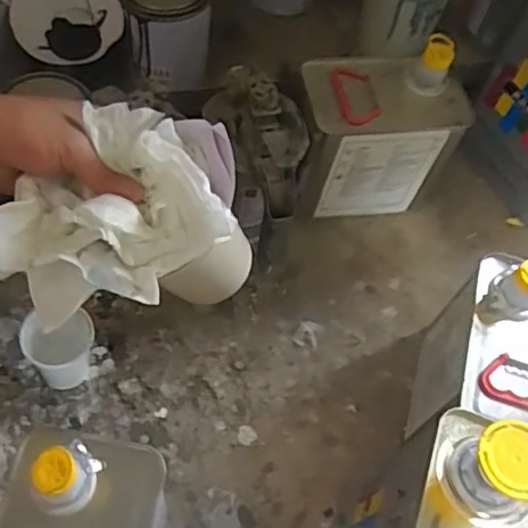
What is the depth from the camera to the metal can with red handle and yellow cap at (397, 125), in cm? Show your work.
Edges: (380, 57), (380, 215)
True span across the view ≈ 18.6 cm
Span in pixels = 215 - 57 = 158 px
Focal length ≈ 650 px
Distance from the camera = focal length * true span / span in pixels = 650 * 18.6 / 158 = 76.5 cm
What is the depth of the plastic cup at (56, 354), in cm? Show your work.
Edges: (79, 308), (78, 386)
True span across the view ≈ 7.8 cm
Span in pixels = sqrt((79 - 78)^2 + (386 - 308)^2) = 78 px
Distance from the camera = focal length * true span / span in pixels = 650 * 7.8 / 78 = 65.0 cm
